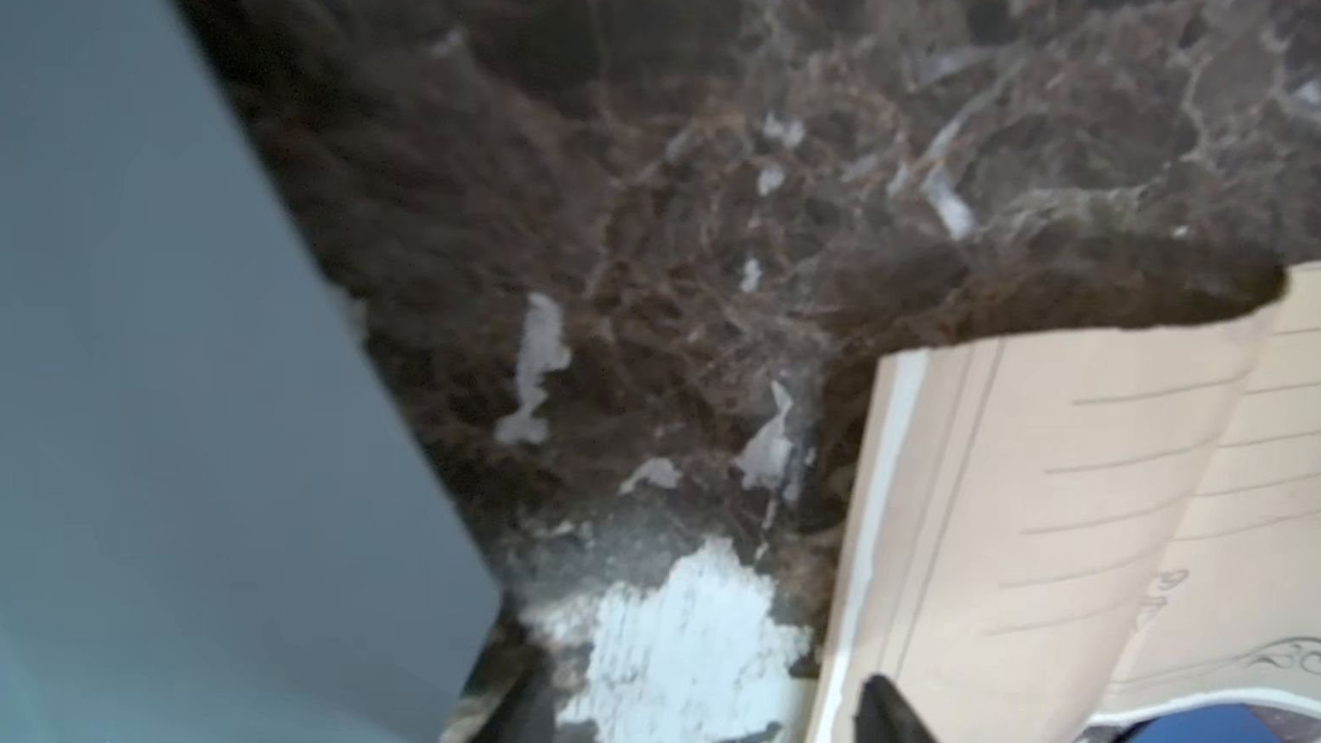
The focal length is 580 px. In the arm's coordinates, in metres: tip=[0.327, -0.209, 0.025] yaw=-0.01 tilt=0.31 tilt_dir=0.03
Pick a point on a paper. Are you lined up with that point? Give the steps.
Paper: pixel (1138, 534)
Going straight down, the gripper lands at: (688, 655)
Offset right in the picture ≈ 0.091 m
Offset up in the picture ≈ 0.010 m
Picture right, in the arm's axes = (cos(yaw), sin(yaw)) = (cos(-0.01), sin(-0.01)) = (1.000, -0.010)
Picture up, in the arm's axes = (-sin(yaw), cos(yaw)) = (0.010, 1.000)
Move = offset right · picture right + offset up · picture up = 0.091 · (1.000, -0.010) + 0.010 · (0.010, 1.000) = (0.091, 0.009) m
New position = tip + move = (0.327, -0.209) + (0.091, 0.009) = (0.418, -0.200) m
Length of the move = √(0.091² + 0.009²) = 0.091 m
Lined up (within 0.02 m)? 0.091 ≥ 0.02, so no
